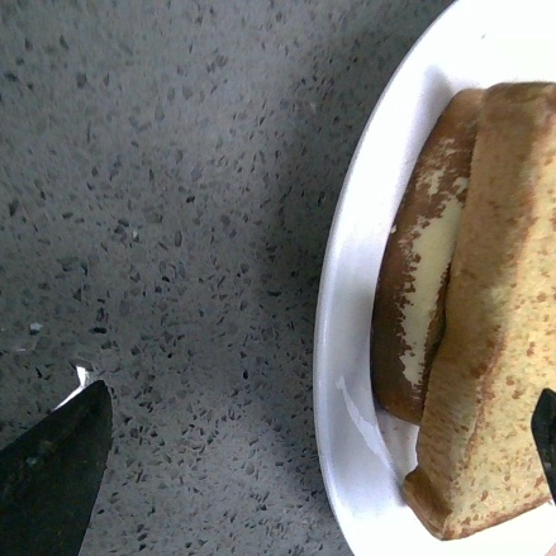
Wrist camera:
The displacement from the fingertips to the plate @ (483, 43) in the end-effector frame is 4.3 cm right, 6.2 cm up and 6.5 cm forward.
